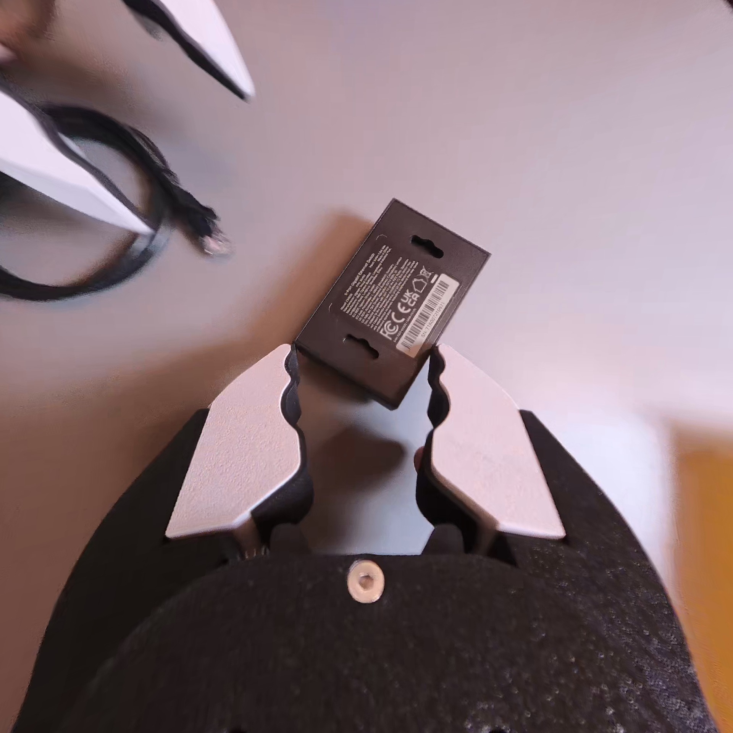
Ranking the spot at (x=308, y=339) and the spot at (x=154, y=412) by distance from the camera, which comes out farther?
I'd go with the spot at (x=154, y=412).
Ranking the spot at (x=284, y=20) and the spot at (x=586, y=336) by distance from the camera, which comes out farther?
I'd go with the spot at (x=284, y=20).
Ranking the spot at (x=152, y=479) and the spot at (x=667, y=429) by distance from the camera, which comes out farther?
I'd go with the spot at (x=667, y=429).
How far does the spot at (x=566, y=690) lie from the point of view of this shot?
The depth is 3.9 cm.
Roughly how far is the spot at (x=284, y=20) from the spot at (x=152, y=479) in the actual scene?
About 26.0 cm.
